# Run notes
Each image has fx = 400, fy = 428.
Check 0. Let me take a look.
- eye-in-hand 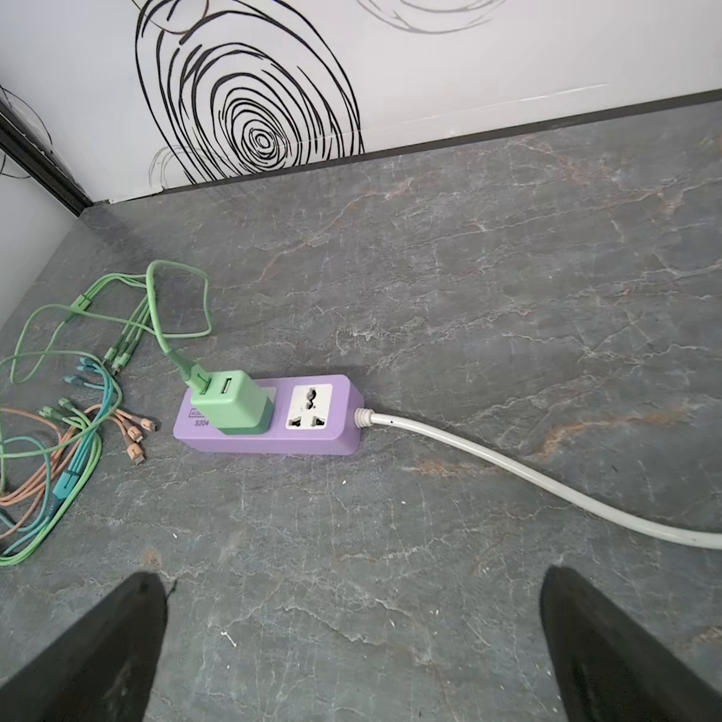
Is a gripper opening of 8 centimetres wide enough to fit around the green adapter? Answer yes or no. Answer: Yes
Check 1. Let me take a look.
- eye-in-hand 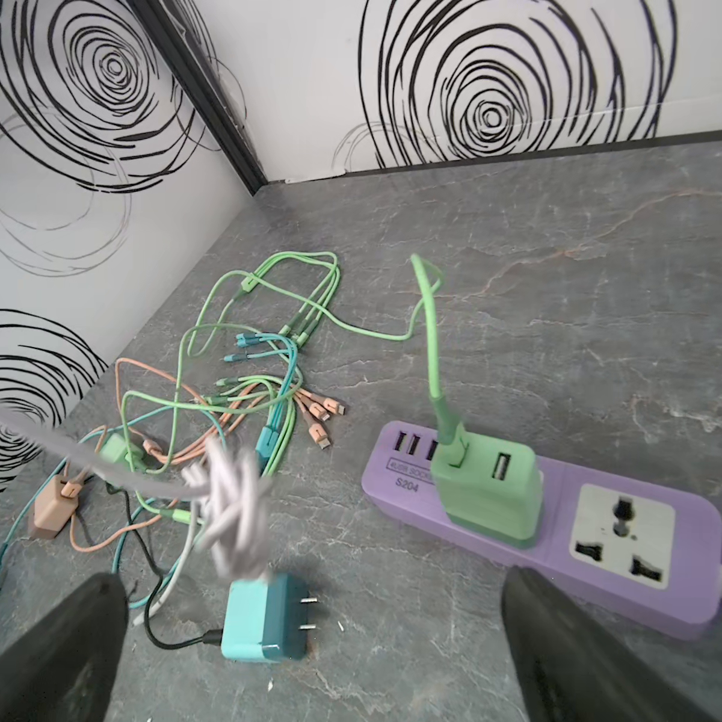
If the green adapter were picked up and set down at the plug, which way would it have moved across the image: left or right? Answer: Left
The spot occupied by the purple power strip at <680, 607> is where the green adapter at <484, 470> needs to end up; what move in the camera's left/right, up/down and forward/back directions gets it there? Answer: Right 6.8 centimetres, down 4.5 centimetres, back 1.8 centimetres
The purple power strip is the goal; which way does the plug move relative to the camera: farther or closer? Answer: Closer
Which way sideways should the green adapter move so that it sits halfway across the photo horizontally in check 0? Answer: Right
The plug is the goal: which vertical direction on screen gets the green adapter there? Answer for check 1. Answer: Down
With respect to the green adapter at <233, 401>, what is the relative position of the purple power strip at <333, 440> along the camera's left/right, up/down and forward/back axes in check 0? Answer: Right 6.7 centimetres, down 2.6 centimetres, forward 1.2 centimetres
